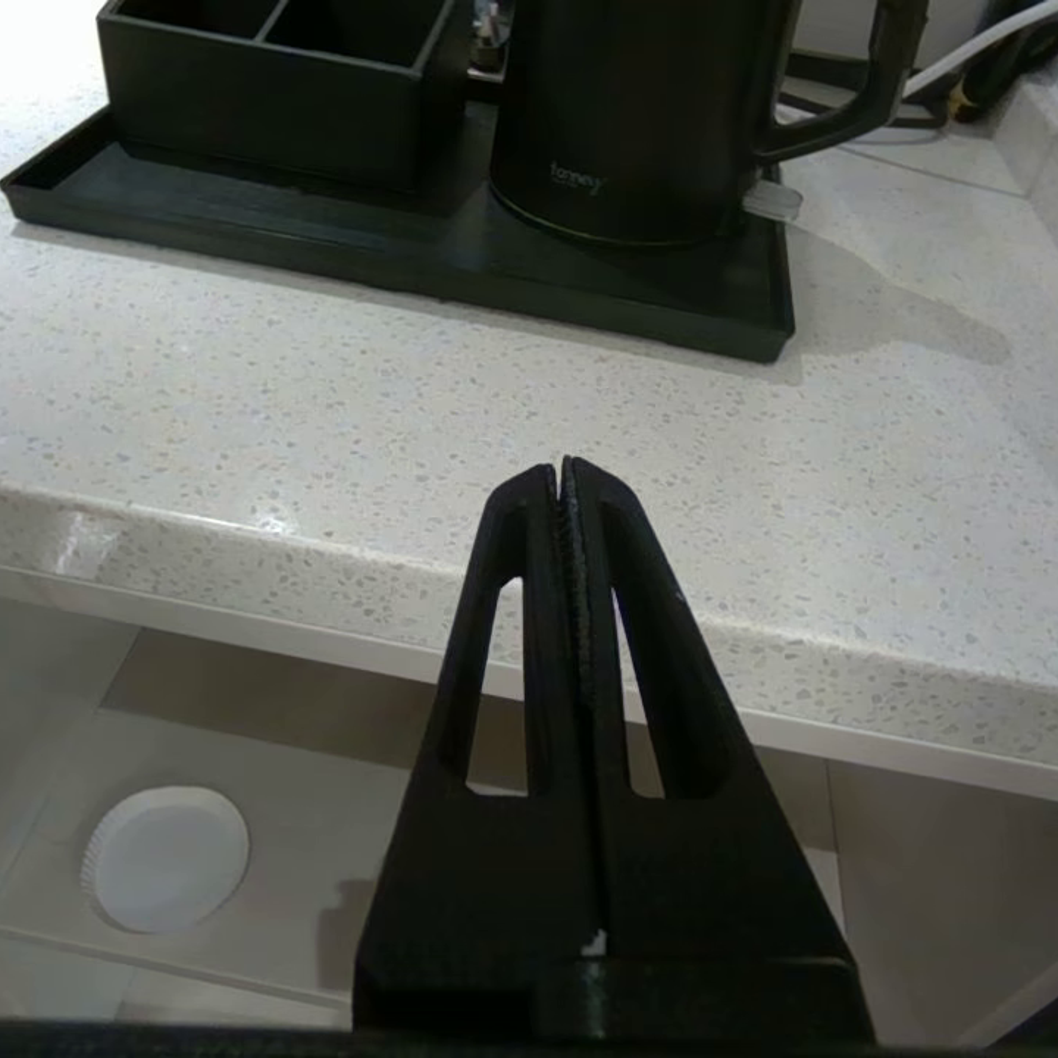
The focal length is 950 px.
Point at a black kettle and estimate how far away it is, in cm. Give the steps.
Position in the image: (638, 137)
Opposite edges: (497, 122), (886, 122)
Size in the image = 886 - 497 = 389 px
Physical size: about 18.1 cm
Depth = focal length * physical size / size in the image = 950 * 18.1 / 389 = 44.2 cm
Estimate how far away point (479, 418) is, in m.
0.352
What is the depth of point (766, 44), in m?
0.408
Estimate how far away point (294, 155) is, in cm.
46.7
